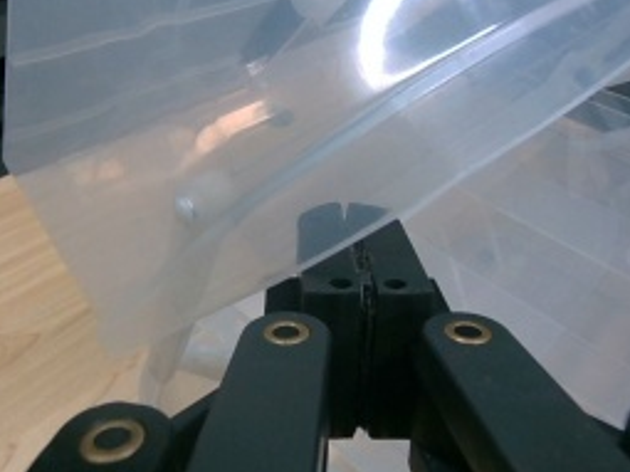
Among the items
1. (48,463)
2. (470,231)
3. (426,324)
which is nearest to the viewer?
(48,463)

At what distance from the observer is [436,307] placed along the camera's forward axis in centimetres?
9.0

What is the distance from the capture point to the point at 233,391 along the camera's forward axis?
0.066m

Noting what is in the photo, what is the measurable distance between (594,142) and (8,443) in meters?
0.514

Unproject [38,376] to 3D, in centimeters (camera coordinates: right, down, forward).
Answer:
(-16.7, 8.5, 31.5)

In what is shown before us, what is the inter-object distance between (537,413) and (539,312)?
0.319m

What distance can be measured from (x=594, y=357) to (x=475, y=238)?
0.114 m

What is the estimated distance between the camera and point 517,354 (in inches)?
2.91

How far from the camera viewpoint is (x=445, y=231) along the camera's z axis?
404 millimetres

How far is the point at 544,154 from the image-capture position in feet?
1.578

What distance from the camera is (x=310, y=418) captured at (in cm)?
6.1

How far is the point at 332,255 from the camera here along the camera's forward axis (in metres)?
0.103

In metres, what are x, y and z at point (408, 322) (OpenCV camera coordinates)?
(0.015, 0.014, 0.088)

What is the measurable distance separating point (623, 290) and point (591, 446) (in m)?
0.372

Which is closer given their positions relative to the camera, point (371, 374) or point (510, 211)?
point (371, 374)

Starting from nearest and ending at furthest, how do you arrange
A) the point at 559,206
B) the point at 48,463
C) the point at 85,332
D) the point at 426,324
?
1. the point at 48,463
2. the point at 426,324
3. the point at 85,332
4. the point at 559,206

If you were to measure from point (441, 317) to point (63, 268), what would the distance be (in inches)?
14.28

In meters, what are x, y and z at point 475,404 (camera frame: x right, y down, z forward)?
(0.019, 0.020, 0.064)

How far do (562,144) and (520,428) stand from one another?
0.488 m

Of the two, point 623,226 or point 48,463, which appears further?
point 623,226

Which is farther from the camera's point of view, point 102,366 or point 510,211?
point 510,211

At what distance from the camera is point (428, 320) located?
0.268 feet

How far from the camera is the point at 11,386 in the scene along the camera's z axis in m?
0.308
